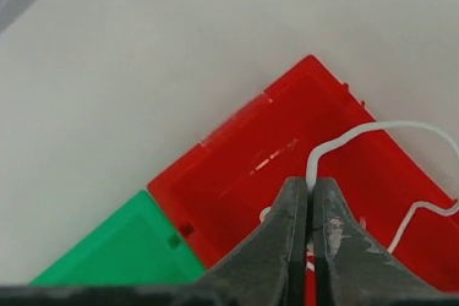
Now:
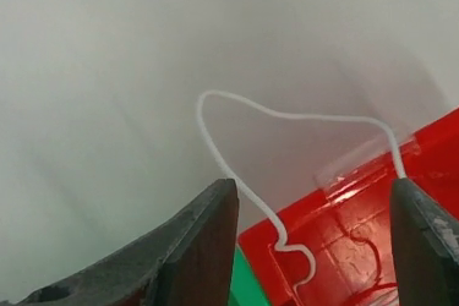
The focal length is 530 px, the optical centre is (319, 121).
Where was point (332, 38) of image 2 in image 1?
[246, 50]
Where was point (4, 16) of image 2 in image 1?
[22, 94]
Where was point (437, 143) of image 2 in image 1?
[285, 91]
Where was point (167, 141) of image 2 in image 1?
[137, 153]
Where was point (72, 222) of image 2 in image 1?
[80, 222]
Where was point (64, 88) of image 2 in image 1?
[64, 132]
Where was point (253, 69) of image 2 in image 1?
[191, 87]
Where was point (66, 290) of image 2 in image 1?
on the gripper
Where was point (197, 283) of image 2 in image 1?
on the gripper
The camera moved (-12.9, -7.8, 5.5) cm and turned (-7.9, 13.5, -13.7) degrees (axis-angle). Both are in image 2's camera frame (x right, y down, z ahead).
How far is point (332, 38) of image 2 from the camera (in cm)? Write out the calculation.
Same point in image 1: (246, 50)
Lens distortion: small
Corrected for the turn = (246, 50) rotated by (7.9, -13.5, 13.7) degrees = (139, -65)
Disparity in x = 139 − 332 = -193 px
Pixels from centre = 139 − 319 = -180 px
Depth = (focal length × move right − pixels from centre × move ahead) / disparity = (530 × (-12.9) − (-180) × 5.5) / (-193) = (-6837 − (-990)) / (-193) = -5847 / (-193) = 30.3 cm
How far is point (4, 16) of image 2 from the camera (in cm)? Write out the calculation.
Same point in image 1: (22, 94)
Lens distortion: small
Corrected for the turn = (22, 94) rotated by (7.9, -13.5, 13.7) degrees = (-154, -95)
Disparity in x = -154 − 4 = -158 px
Pixels from centre = -154 − 319 = -473 px
Depth = (focal length × move right − pixels from centre × move ahead) / disparity = (530 × (-12.9) − (-473) × 5.5) / (-158) = (-6837 − (-2601.5)) / (-158) = -4235.5 / (-158) = 26.8 cm
